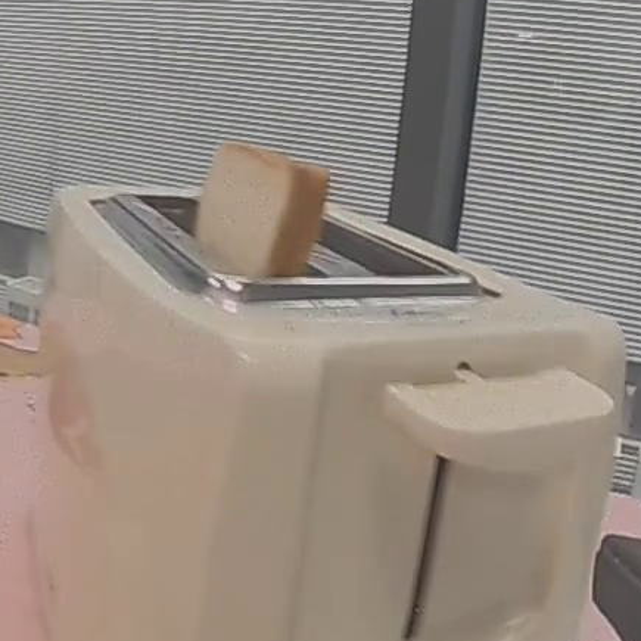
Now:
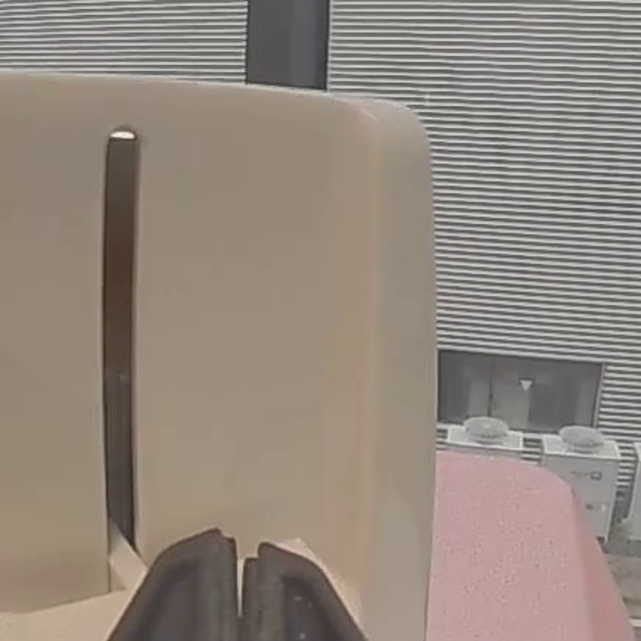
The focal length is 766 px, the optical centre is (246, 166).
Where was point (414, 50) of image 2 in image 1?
[554, 42]
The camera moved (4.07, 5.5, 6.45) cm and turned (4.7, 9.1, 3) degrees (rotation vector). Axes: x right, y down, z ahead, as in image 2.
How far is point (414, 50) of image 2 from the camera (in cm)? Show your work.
Match in image 1: (554, 42)
Lens distortion: too large to triangulate
Depth ≈ 103.5 cm
